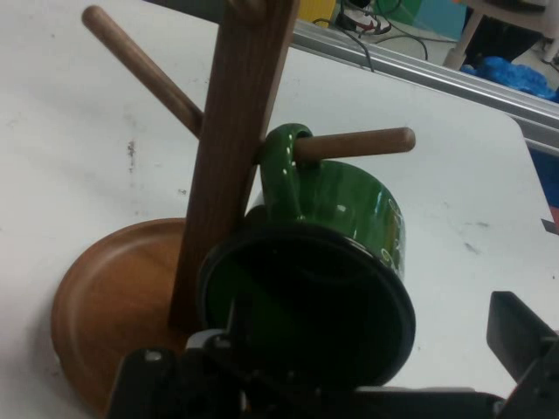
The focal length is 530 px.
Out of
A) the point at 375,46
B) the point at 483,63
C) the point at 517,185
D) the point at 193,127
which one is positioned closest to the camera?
the point at 193,127

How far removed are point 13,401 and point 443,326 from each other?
0.270 meters

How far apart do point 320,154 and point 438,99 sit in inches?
18.77

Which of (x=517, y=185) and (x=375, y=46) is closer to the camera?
(x=517, y=185)

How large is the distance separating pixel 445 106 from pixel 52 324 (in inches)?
19.68

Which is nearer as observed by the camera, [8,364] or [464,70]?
[8,364]

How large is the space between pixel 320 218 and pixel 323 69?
450mm

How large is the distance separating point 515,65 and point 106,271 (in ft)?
2.903

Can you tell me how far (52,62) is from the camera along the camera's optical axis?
1.615 feet

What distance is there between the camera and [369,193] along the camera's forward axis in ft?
0.772

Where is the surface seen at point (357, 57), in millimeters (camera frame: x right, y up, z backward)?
(117, 230, -802)

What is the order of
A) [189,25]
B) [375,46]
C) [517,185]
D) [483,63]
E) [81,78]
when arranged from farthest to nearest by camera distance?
[483,63]
[375,46]
[189,25]
[517,185]
[81,78]

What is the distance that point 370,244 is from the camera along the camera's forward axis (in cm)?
20.5

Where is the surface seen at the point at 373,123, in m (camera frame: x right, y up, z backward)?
(0.098, 0.090, -0.558)

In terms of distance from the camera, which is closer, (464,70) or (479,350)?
(479,350)

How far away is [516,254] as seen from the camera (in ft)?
1.488

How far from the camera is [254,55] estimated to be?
0.181 m

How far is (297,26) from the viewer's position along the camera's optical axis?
0.816 m

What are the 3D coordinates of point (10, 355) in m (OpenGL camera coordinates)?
(-0.142, -0.078, -0.281)

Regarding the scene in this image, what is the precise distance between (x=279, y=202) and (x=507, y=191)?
0.389m

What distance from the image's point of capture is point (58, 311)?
0.929ft

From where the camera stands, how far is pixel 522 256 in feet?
1.488

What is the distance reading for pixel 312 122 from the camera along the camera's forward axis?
529 millimetres
